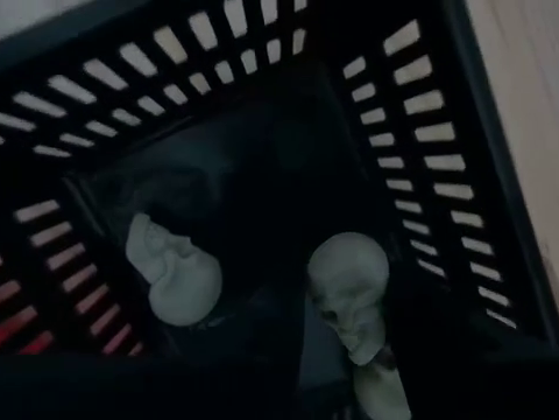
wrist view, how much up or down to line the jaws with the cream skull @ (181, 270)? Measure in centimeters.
up: 0.5 centimeters

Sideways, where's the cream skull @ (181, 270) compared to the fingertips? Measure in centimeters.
left: 4.3 centimeters

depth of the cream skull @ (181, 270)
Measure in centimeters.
about 10.4 centimeters

